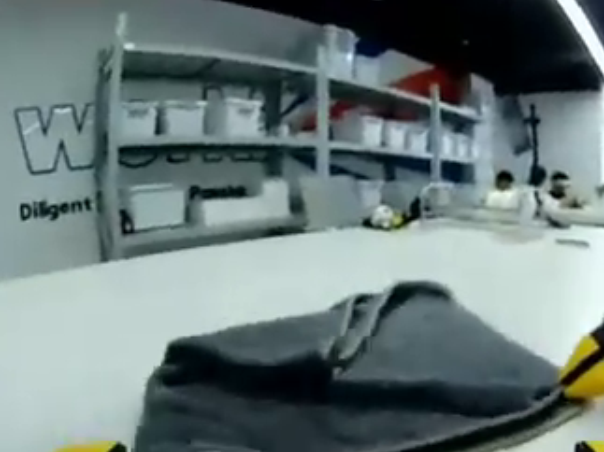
The depth of the surface at column 247, row 60 is 8 feet.
Behind the surface at column 302, row 142, at a greater camera distance, sits the surface at column 552, row 155, by 8 feet.
The camera is separated from the dark grey towel located at column 341, row 385 by 1 foot.
The image puts the surface at column 444, row 240 at a depth of 4 feet.
From the camera's viewpoint, the closer of the surface at column 573, row 329 and the surface at column 296, row 94 is the surface at column 573, row 329.
